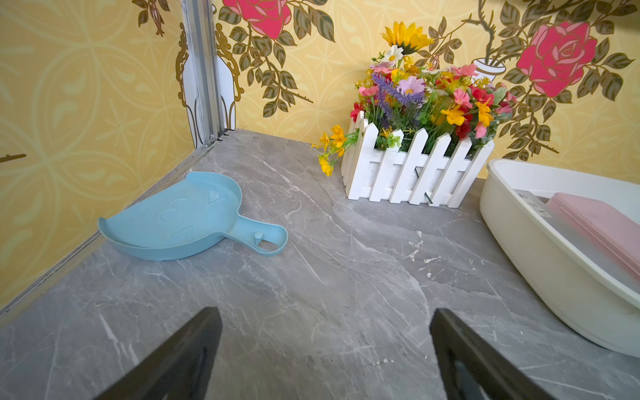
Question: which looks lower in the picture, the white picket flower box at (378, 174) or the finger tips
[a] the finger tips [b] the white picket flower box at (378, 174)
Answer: [a]

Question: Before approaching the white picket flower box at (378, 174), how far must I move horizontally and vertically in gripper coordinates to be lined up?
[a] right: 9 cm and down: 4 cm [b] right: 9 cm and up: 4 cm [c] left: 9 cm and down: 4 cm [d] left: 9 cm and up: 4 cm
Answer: [a]

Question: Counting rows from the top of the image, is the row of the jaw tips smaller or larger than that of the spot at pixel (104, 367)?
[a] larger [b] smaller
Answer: [b]

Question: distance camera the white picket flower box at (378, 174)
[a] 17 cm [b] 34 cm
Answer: [b]

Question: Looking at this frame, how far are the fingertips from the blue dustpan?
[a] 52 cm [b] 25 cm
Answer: [b]

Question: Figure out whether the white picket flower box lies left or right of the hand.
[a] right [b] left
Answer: [a]

